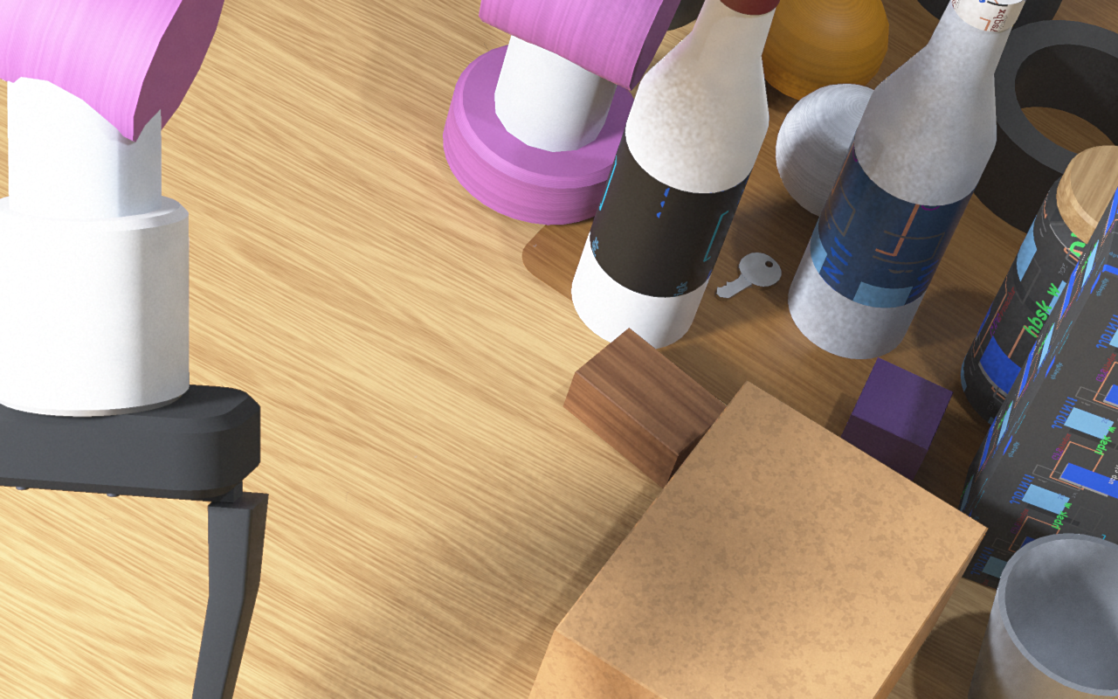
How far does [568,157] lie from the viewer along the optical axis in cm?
153.4

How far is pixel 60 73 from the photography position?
1.113 metres

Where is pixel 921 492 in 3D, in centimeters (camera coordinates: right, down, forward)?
(15.6, 6.2, 139.7)

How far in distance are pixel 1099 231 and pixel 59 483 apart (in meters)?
0.468

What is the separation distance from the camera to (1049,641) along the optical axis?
144.2 cm

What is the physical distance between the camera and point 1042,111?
5.479ft

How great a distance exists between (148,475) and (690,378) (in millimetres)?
397

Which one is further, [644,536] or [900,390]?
[900,390]

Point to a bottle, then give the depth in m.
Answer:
[903,186], 1.446 m

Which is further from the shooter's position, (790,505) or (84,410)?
(790,505)

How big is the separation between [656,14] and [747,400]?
7.10 inches

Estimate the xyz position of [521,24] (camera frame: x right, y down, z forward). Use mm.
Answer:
(-17, -147, 1470)

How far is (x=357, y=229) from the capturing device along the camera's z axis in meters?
1.527

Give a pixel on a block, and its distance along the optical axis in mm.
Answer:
(896,418), 1474 mm

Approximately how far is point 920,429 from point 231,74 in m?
0.378

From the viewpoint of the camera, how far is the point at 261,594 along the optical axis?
139.1cm

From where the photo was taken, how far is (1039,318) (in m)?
1.466

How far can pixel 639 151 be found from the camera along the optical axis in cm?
142.8

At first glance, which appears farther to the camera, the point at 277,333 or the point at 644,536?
the point at 277,333
